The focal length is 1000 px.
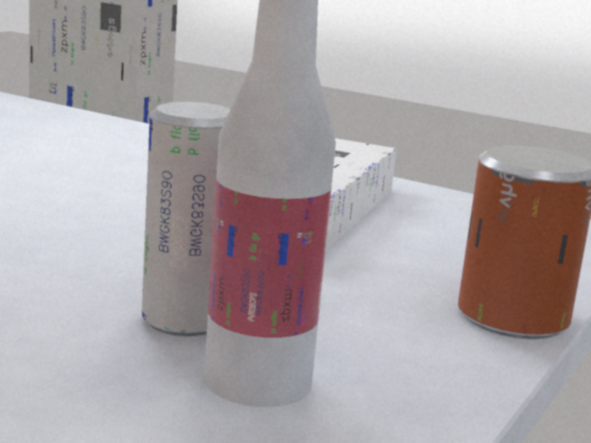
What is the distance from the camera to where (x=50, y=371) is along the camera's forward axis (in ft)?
1.785

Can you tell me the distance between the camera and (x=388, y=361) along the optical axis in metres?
0.594

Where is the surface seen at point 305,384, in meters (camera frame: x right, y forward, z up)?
(0.005, 0.539, -0.087)

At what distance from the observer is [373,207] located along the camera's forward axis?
88.8 cm

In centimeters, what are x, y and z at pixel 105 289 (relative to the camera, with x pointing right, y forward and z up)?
(-12.6, 66.1, -4.5)

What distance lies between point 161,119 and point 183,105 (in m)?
0.029

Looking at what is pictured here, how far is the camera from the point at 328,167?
504 millimetres

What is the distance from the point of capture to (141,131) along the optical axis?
1.091 m

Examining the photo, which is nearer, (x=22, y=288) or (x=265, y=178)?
(x=265, y=178)

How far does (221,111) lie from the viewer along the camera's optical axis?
0.585 metres

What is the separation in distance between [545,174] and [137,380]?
0.271 meters

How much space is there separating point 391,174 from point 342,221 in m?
0.148

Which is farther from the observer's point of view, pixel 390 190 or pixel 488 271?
pixel 390 190

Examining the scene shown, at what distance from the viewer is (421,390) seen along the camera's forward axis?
1.844ft

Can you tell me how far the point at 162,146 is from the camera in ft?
1.860

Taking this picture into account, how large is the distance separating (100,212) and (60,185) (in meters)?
0.081

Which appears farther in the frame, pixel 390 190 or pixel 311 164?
pixel 390 190
